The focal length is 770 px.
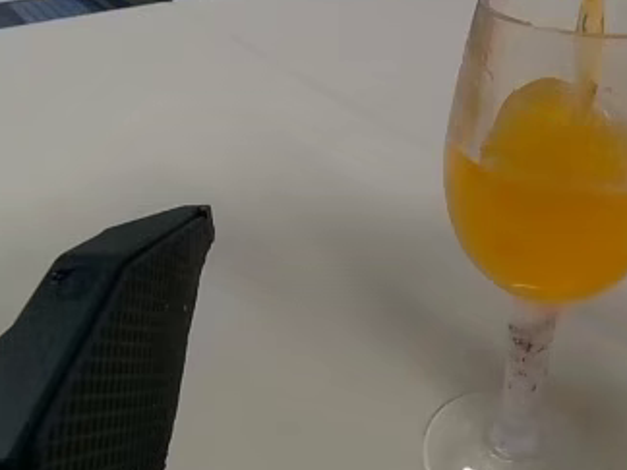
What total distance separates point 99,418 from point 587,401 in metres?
0.27

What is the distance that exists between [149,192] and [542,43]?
0.30 meters

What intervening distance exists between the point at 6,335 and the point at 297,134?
1.452ft

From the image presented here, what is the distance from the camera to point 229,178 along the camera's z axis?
46.0 centimetres

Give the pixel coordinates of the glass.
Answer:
(562,217)

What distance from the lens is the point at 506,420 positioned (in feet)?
0.92

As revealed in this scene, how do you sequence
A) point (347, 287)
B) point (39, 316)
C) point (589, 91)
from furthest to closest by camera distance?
point (347, 287) > point (589, 91) > point (39, 316)

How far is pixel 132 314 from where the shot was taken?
0.08m

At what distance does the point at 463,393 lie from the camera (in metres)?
0.31

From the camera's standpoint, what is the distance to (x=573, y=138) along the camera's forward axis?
0.621ft

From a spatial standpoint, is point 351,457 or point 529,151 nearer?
point 529,151

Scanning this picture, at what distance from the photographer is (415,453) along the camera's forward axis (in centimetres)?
29.0

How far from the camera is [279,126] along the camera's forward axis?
519 mm

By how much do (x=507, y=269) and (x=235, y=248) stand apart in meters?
0.21

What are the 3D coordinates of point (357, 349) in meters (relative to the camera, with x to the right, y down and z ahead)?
(0.020, 0.049, 0.337)

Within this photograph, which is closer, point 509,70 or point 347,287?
point 509,70

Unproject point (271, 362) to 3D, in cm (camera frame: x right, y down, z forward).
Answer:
(-1.6, 5.3, 33.2)

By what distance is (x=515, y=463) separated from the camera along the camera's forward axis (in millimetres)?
284
